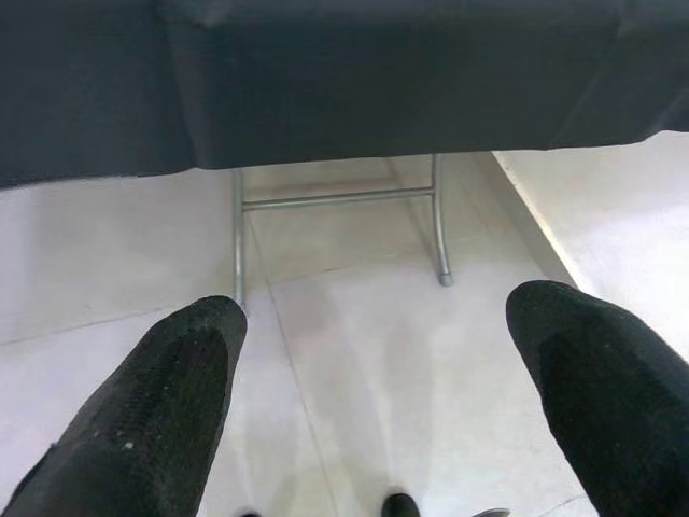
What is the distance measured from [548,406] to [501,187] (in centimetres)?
97.6

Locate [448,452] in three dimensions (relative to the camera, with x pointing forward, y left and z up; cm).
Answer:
(75.8, -17.8, -34.5)

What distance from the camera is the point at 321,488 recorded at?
0.71m

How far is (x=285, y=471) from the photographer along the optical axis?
0.71 metres

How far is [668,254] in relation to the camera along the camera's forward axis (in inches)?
30.87

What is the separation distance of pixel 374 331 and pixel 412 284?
0.13m

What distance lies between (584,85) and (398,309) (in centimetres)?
58.9

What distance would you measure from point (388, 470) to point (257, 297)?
15.06 inches

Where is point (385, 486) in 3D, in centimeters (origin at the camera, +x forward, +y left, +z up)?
(71.5, -6.6, -38.0)

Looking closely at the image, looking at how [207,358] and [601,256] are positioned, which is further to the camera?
[601,256]

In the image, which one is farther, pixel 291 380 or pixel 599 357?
pixel 291 380

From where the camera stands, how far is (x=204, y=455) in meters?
0.07

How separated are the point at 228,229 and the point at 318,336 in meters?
0.28

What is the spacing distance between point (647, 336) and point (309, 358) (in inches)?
30.17

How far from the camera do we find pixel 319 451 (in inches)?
28.89

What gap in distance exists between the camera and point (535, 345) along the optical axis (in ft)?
0.28

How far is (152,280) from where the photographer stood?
828 mm

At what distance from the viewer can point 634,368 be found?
0.210 feet

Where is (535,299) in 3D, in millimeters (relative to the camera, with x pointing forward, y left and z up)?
(91, -39, -9)

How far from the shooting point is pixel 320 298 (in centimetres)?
86.0
